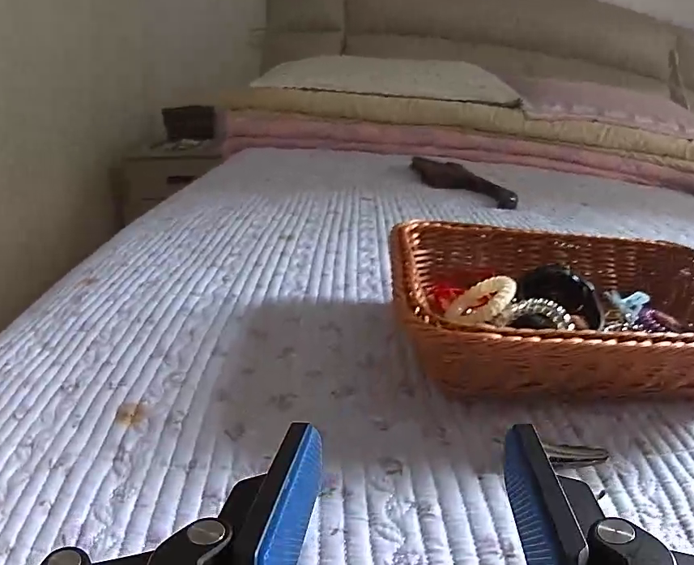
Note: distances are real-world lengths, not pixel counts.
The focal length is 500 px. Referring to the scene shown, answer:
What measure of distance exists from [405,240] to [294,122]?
932 mm

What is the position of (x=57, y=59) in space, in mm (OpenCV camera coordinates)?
(-889, -662, 1208)

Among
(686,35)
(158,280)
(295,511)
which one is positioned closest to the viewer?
(295,511)

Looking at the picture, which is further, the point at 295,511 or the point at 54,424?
the point at 54,424

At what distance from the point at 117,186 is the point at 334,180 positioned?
4.001 feet

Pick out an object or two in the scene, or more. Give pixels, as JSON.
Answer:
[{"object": "cream ring-shaped band", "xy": [482, 300]}]

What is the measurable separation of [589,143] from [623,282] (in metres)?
0.968

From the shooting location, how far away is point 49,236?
1319mm

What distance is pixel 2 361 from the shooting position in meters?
0.303

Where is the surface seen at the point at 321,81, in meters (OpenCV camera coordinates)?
(-0.078, -0.518, 1.223)

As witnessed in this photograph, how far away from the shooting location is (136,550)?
0.180 meters

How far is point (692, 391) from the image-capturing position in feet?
0.899

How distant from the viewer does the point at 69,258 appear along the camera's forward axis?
56.61 inches

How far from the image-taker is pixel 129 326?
358 mm

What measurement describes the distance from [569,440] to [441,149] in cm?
104.1

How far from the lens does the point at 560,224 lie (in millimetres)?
679

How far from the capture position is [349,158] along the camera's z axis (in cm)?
108.5

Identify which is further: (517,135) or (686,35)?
(686,35)
